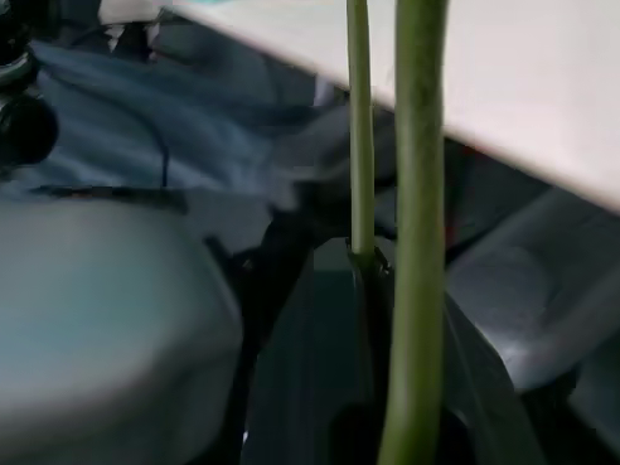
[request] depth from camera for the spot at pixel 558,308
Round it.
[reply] 0.29 m
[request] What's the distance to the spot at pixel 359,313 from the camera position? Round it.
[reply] 0.07 m
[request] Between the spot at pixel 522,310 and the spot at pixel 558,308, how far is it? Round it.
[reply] 0.02 m
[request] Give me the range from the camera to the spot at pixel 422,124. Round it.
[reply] 0.05 m
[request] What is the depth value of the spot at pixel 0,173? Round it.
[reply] 0.45 m
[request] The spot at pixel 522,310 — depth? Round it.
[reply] 0.29 m
